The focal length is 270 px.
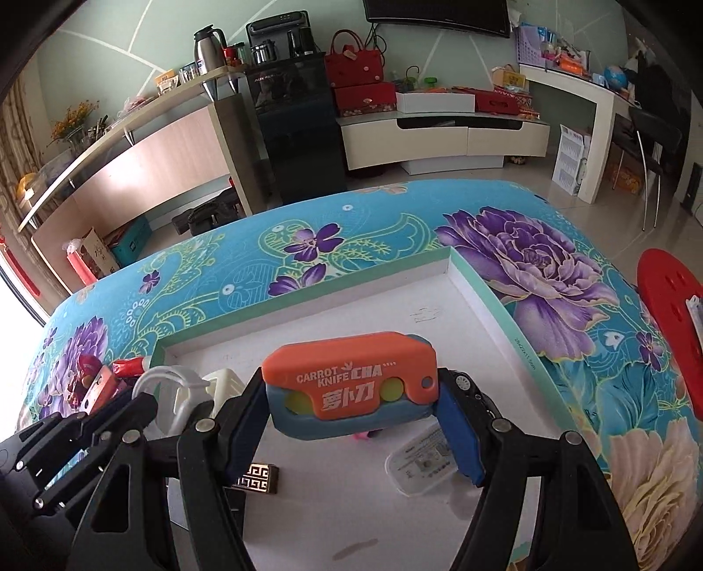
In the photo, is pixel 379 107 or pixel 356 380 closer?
pixel 356 380

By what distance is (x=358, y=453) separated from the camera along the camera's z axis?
0.154 m

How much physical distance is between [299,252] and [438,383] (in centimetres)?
22.7

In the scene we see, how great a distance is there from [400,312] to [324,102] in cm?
107.3

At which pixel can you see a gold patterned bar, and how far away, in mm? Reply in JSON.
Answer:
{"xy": [256, 478], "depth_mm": 135}

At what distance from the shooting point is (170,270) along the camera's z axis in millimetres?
314

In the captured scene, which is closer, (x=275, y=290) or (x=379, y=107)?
(x=275, y=290)

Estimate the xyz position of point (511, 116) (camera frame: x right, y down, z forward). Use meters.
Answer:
(0.923, -1.065, 1.064)

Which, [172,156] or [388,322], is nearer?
[388,322]

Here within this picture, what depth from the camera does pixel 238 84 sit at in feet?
2.953

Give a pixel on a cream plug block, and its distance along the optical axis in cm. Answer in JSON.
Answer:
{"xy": [226, 381], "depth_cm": 16.9}

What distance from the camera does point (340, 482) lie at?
5.61 inches

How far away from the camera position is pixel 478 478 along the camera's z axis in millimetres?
60

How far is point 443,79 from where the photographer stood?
112.2cm

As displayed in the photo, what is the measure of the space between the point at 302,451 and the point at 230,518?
127 millimetres

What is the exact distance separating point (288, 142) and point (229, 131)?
0.300 meters

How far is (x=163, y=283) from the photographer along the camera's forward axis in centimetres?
30.1

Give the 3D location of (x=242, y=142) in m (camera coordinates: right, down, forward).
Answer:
(-0.451, -0.672, 0.921)

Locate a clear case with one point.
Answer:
(422, 465)

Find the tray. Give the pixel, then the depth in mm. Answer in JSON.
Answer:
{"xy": [478, 290], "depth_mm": 200}

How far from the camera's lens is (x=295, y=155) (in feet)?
3.436
